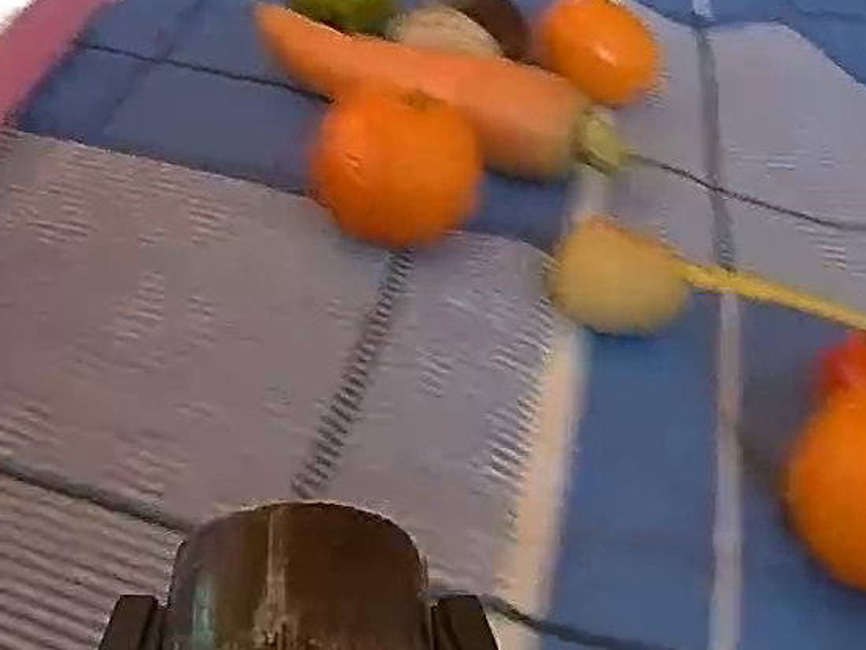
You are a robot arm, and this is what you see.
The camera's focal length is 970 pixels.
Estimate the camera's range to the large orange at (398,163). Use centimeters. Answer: Roughly 21.4 centimeters.
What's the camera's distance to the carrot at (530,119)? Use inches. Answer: Maybe 9.4 inches.
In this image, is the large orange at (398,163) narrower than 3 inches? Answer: Yep
